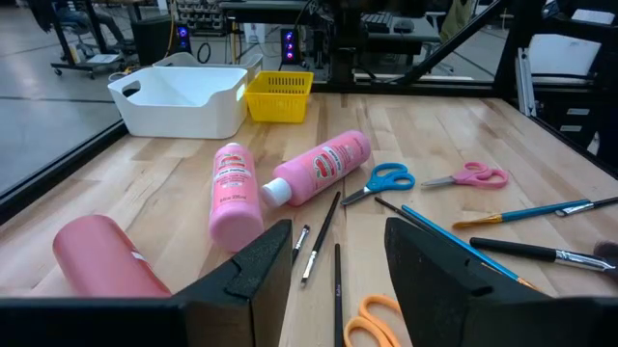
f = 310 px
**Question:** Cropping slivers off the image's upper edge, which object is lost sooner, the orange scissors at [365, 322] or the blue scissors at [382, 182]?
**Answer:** the blue scissors

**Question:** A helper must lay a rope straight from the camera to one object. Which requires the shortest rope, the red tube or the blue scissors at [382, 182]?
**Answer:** the red tube

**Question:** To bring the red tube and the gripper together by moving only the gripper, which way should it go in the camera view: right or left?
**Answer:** left

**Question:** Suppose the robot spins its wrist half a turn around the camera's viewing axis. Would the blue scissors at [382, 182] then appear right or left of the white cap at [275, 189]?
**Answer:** left

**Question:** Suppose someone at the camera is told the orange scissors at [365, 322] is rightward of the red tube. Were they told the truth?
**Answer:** yes

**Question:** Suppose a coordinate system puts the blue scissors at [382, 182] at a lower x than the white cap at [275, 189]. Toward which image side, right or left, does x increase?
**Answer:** left

